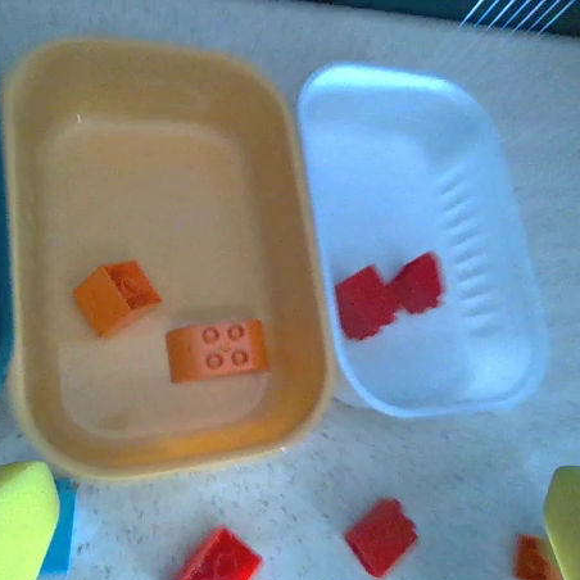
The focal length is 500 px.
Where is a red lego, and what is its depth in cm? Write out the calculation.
Location: (383, 538)
Edge pixels: (360, 559), (404, 517)
Apparent span = √((404 - 360)² + (559 - 517)²) = 61 px
Physical span ≈ 4.0 cm
Distance = focal length × physical span / apparent span = 500 × 4.0 / 61 = 32.8 cm
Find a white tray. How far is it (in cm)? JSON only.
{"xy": [404, 157], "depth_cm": 42.3}
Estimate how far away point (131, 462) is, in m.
0.254
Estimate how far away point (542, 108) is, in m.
0.518
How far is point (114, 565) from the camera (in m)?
0.276
